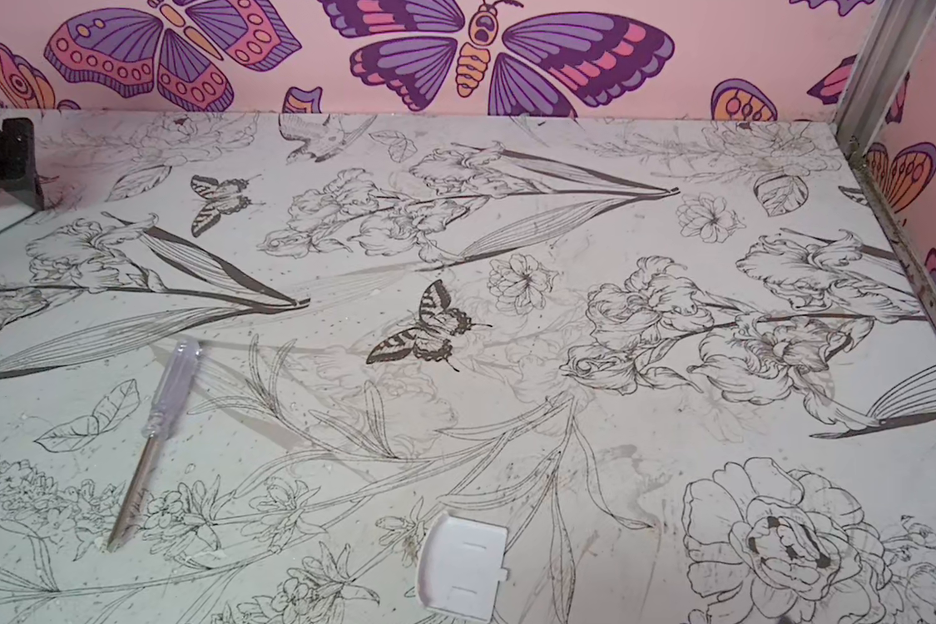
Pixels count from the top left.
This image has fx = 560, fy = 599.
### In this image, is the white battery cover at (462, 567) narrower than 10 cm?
yes

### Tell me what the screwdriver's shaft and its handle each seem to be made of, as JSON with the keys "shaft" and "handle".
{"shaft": "metal", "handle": "plastic"}

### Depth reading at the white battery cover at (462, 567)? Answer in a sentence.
As far as I can tell, the white battery cover at (462, 567) is 30.4 cm from the camera.

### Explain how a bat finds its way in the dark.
Many bats make high-pitched calls and listen for the echoes that bounce back from things around them.

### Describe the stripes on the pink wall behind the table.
No stripes; it has butterflies.

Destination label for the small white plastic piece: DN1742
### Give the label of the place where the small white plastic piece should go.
DN1742

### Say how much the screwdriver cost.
Can't tell from the photo.

